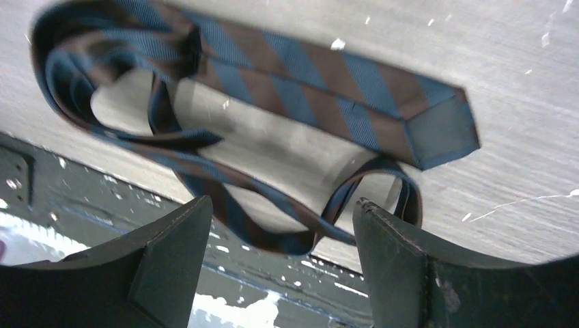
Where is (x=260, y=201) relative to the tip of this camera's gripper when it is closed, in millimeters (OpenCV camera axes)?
(-22, 15, 140)

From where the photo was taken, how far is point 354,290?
12.04 inches

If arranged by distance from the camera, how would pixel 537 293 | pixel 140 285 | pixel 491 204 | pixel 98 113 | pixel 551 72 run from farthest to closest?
pixel 98 113, pixel 491 204, pixel 551 72, pixel 140 285, pixel 537 293

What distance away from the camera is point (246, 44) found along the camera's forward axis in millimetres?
231

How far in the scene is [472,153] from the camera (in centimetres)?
23.8

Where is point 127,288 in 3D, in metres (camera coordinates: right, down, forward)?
(-0.039, 0.030, 0.073)

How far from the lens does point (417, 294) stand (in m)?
0.078

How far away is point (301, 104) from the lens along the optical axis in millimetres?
245

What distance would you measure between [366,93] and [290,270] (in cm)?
19.3

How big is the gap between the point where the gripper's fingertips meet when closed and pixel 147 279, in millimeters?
77

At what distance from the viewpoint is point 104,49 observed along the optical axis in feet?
0.678

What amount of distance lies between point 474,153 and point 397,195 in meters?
0.070

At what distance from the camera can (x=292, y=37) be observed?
22.9 centimetres

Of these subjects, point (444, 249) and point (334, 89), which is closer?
point (444, 249)

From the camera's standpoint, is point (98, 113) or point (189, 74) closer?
point (189, 74)

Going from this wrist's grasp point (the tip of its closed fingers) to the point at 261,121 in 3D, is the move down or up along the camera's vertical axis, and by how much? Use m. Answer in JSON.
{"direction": "up", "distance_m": 0.058}

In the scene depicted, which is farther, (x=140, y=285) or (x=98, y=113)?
(x=98, y=113)

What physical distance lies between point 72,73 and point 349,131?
0.707ft

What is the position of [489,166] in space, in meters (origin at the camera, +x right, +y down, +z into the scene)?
(0.167, -0.001, 0.239)

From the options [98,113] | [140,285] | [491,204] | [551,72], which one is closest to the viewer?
[140,285]

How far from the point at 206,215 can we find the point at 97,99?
0.719 feet

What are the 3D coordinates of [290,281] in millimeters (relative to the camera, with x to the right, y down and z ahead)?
(5, 121, 316)

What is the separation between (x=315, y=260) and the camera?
0.990 ft

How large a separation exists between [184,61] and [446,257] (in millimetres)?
218

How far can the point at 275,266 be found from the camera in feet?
1.025

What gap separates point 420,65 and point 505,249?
181 millimetres

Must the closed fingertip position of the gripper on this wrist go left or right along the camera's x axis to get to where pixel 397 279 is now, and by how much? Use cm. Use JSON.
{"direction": "right", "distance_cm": 3.8}
